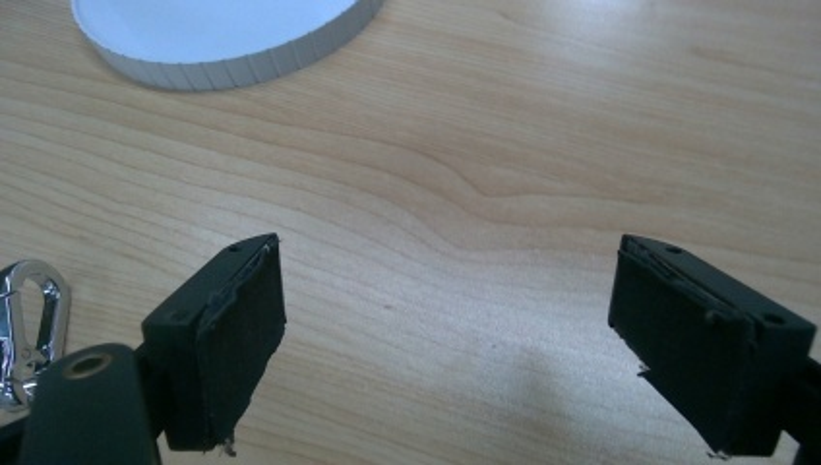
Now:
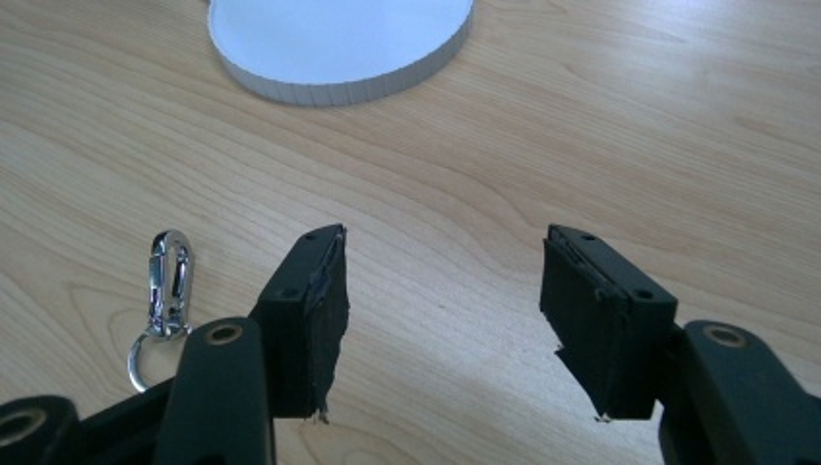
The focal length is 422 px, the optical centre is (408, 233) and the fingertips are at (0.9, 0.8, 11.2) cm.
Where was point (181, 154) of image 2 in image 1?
[49, 165]
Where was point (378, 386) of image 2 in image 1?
[316, 418]
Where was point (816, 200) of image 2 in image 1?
[789, 126]
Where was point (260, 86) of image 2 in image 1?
[144, 72]
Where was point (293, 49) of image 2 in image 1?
[180, 25]
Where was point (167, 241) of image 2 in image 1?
[16, 275]
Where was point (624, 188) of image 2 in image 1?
[583, 139]
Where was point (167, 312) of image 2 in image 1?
[25, 370]
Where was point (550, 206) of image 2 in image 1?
[503, 169]
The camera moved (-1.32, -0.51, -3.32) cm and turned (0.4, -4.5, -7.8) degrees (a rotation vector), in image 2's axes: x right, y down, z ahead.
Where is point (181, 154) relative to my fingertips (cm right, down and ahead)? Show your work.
In image 1: (49, 165)
Lens distortion: small
With the camera's turn undone = (49, 165) rotated by (-0.4, 4.5, 7.8) degrees = (114, 129)
Disparity in x = 114 − 181 = -67 px
Pixels from centre = 114 − 408 = -294 px
Depth = (focal length × move right − pixels from centre × move ahead) / disparity = (422 × (-1.32) − (-294) × (-3.32)) / (-67) = (-557.04 − 976.08) / (-67) = -1533.12 / (-67) = 22.9 cm
Right of the camera = (x − centre x) × depth / focal length = (181 − 408) × 22.9 / 422 = -12.3 cm
Down from the camera = (y − centre y) × depth / focal length = (154 − 233) × 22.9 / 422 = -4.3 cm
From the fingertips = (right, down, depth) − fingertips = (-12.3, -4.3, 22.9) − (0.9, 0.8, 11.2) = (-13.2, -5.1, 11.7) cm
Between the fingers? no
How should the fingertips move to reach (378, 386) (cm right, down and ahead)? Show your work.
In image 1: (316, 418)
Lens distortion: small
With the camera's turn undone = (316, 418) rotated by (-0.4, 4.5, 7.8) degrees = (326, 407)
Disparity in x = 326 − 378 = -52 px
Pixels from centre = 326 − 408 = -82 px
Depth = (focal length × move right − pixels from centre × move ahead) / disparity = (422 × (-1.32) − (-82) × (-3.32)) / (-52) = (-557.04 − 272.24) / (-52) = -829.28 / (-52) = 15.9 cm
Right of the camera = (x − centre x) × depth / focal length = (378 − 408) × 15.9 / 422 = -1.1 cm
Down from the camera = (y − centre y) × depth / focal length = (386 − 233) × 15.9 / 422 = 5.8 cm
From the fingertips = (right, down, depth) − fingertips = (-1.1, 5.8, 15.9) − (0.9, 0.8, 11.2) = (-2.0, 5.0, 4.7) cm
Between the fingers? no
